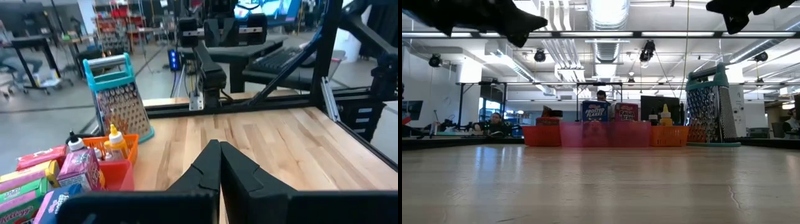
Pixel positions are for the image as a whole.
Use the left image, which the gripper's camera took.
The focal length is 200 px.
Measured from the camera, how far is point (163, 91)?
310.3 centimetres

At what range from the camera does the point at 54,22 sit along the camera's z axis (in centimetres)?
372.7

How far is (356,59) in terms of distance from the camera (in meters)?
3.971

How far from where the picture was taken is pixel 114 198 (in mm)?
35

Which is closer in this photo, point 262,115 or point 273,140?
point 273,140

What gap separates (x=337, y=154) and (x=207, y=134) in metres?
0.332

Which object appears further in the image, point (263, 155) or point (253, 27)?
point (263, 155)

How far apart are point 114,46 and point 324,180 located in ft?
15.410

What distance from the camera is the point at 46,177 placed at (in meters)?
0.303

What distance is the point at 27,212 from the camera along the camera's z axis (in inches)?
10.39

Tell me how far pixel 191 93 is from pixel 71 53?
4350 mm

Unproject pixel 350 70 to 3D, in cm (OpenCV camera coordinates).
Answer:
(279.5, -80.7, 372.2)

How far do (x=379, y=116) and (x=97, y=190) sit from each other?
896 mm

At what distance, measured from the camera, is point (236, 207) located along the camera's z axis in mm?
73

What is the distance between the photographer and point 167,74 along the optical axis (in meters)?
3.980

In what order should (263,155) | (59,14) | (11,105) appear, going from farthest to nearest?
(59,14)
(11,105)
(263,155)

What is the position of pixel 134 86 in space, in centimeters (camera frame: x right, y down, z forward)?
(-17.9, -7.5, 54.5)

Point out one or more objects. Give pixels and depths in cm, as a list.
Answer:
- pinkish-red box (40, 157): 34.2 cm
